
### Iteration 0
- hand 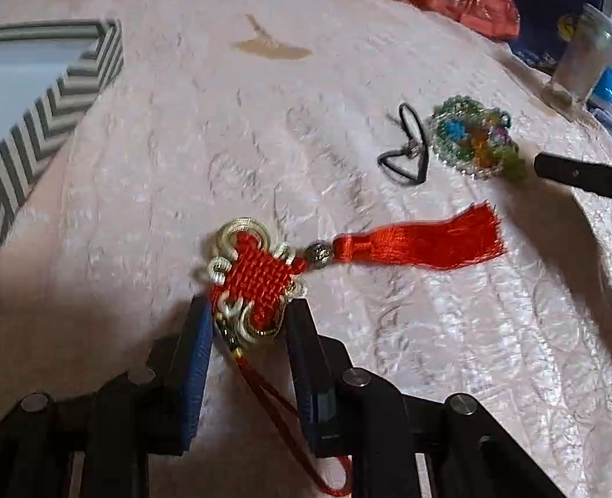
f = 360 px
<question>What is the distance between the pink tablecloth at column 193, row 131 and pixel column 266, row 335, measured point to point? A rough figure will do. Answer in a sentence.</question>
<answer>The estimated distance from pixel column 266, row 335 to the pink tablecloth at column 193, row 131 is 0.12 meters.</answer>
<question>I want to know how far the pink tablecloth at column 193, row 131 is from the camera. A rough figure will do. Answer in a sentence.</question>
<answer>The camera's distance to the pink tablecloth at column 193, row 131 comes out to 0.18 meters.</answer>
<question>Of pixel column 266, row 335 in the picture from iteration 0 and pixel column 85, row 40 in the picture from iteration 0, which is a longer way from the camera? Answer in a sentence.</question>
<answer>Measured from the camera, the farther of pixel column 266, row 335 in the picture from iteration 0 and pixel column 85, row 40 in the picture from iteration 0 is pixel column 85, row 40 in the picture from iteration 0.</answer>

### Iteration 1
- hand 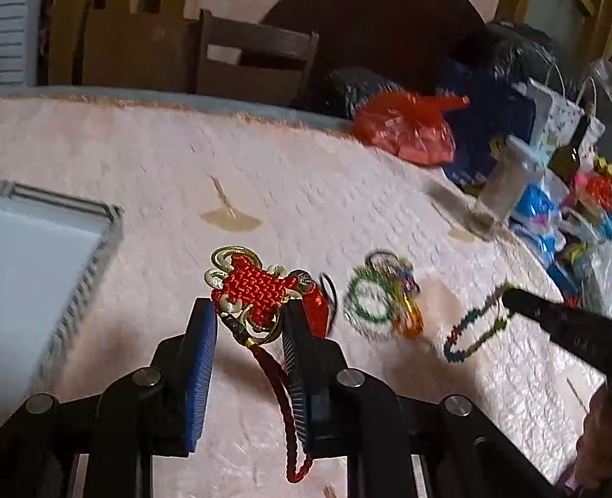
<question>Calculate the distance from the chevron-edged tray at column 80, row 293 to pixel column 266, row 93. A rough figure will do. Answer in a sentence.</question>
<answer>Going straight from the chevron-edged tray at column 80, row 293 to pixel column 266, row 93 covers 0.98 meters.</answer>
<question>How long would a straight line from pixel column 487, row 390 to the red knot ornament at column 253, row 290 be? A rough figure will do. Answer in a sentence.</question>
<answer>The red knot ornament at column 253, row 290 lies at a distance from pixel column 487, row 390 of about 0.32 meters.</answer>

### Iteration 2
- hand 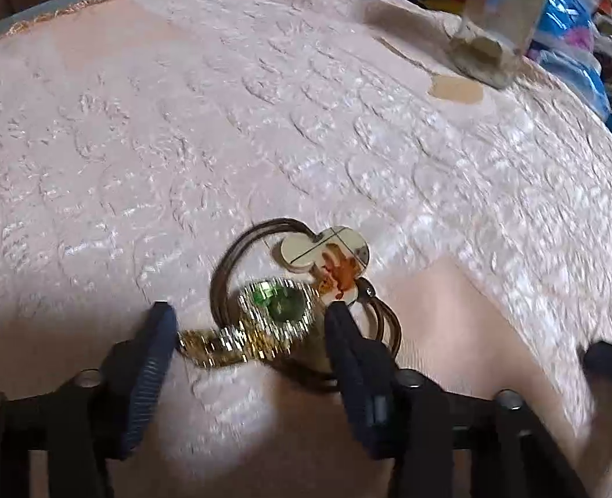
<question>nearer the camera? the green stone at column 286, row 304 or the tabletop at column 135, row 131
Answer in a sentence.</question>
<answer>Of the tabletop at column 135, row 131 and the green stone at column 286, row 304, the one nearer the lens is the green stone.</answer>
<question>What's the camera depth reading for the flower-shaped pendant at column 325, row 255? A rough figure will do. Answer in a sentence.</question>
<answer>Seen from the camera, the flower-shaped pendant at column 325, row 255 lies at a depth of 0.14 meters.</answer>
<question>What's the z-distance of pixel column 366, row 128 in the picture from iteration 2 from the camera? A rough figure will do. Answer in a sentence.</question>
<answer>The z-distance from the camera to pixel column 366, row 128 in the picture from iteration 2 is 0.20 meters.</answer>
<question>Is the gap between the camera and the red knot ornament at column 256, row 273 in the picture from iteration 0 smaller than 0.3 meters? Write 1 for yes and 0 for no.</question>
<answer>1</answer>
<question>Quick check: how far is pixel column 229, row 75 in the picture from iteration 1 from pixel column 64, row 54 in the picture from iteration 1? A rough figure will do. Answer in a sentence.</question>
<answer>The 3D distance between pixel column 229, row 75 in the picture from iteration 1 and pixel column 64, row 54 in the picture from iteration 1 comes to 0.56 meters.</answer>
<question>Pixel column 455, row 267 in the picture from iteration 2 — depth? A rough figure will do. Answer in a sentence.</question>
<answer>The camera sees pixel column 455, row 267 in the picture from iteration 2 at a depth of 0.15 meters.</answer>
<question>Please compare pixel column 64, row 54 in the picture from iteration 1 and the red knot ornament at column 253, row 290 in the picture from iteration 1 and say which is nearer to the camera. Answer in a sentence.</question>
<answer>Looking at pixel column 64, row 54 in the picture from iteration 1 and the red knot ornament at column 253, row 290 in the picture from iteration 1, what sits nearer the lens is the red knot ornament at column 253, row 290 in the picture from iteration 1.</answer>
